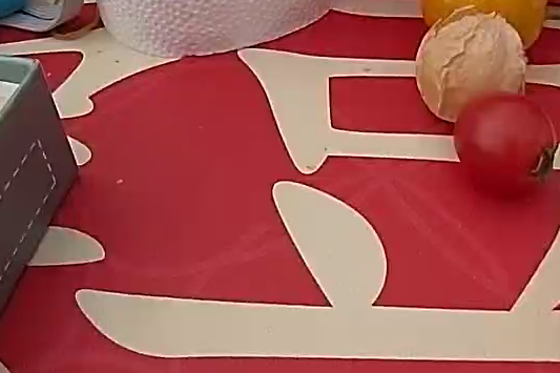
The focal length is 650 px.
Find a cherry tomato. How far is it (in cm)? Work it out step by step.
Pixel: (504, 136)
Endpoints: (482, 95), (530, 191)
Size in the image = √((530 - 482)² + (191 - 95)²) = 107 px
Real size ≈ 2.4 cm
Distance = focal length · real size / size in the image = 650 · 2.4 / 107 = 14.6 cm
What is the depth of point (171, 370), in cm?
12.4
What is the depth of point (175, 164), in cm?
15.7
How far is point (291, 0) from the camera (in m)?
0.18
